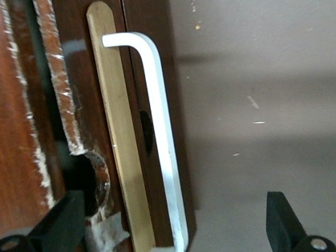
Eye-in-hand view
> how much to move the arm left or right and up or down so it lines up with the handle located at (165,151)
left: 0.009 m, up: 0.014 m
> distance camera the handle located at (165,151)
approximately 0.199 m
